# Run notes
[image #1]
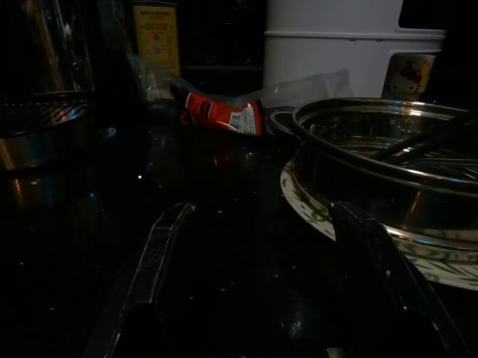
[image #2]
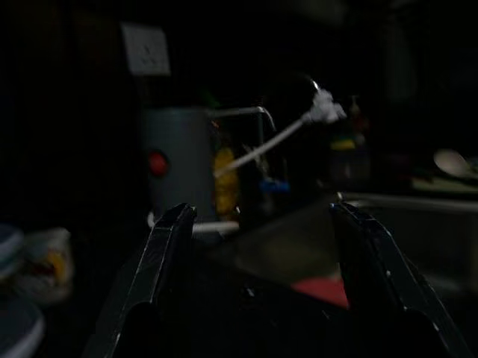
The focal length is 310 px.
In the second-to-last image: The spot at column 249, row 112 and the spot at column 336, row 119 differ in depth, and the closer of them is the spot at column 336, row 119.
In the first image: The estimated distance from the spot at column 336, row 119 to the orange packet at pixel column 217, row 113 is 141 millimeters.
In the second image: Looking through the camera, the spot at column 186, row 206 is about 91 millimeters away.
